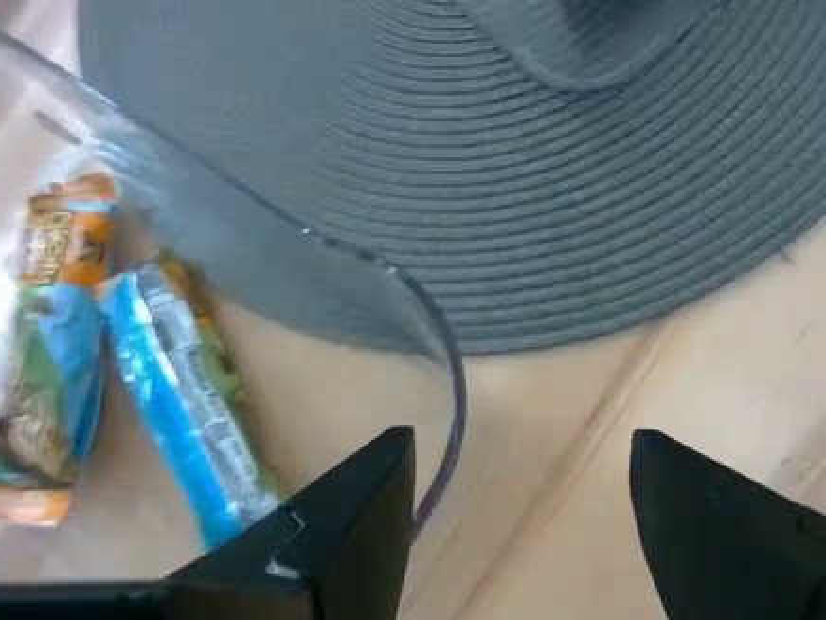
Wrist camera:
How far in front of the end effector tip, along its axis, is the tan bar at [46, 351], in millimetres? The tan bar at [46, 351] is 112 millimetres ahead.
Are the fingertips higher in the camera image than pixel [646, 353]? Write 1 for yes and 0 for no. 0.
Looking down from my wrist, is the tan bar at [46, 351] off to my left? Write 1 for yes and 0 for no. 1
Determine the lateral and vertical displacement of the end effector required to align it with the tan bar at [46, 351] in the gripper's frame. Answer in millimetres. Go 165 millimetres left and 22 millimetres down.
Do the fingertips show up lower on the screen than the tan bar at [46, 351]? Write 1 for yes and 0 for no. 1.
